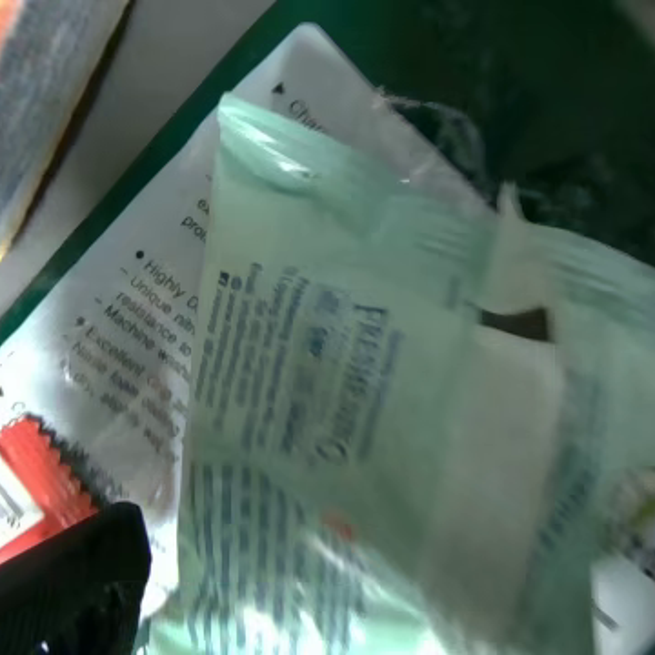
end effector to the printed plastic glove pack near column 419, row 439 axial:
0.014 meters
